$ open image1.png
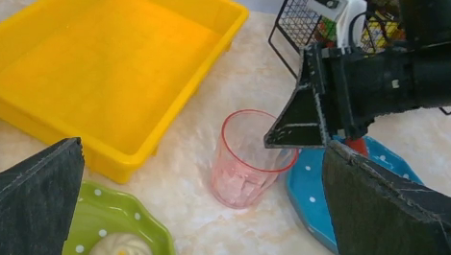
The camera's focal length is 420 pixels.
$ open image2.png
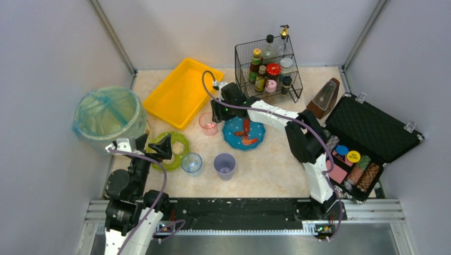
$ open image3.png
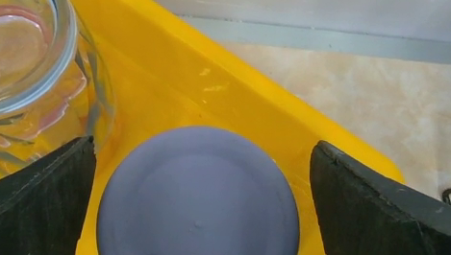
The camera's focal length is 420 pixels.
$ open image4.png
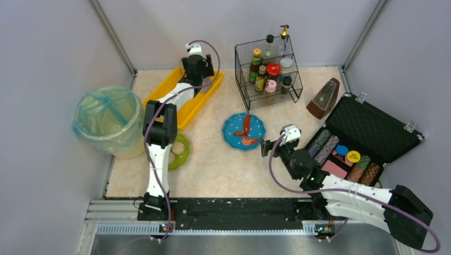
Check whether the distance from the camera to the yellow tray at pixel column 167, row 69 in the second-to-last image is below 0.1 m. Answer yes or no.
No
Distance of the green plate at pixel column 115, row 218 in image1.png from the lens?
0.417 m or so.
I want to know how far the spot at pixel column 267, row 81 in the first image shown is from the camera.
The spot at pixel column 267, row 81 in the first image shown sits about 0.654 m away.
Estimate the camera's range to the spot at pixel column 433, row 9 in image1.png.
It's roughly 0.329 m from the lens.
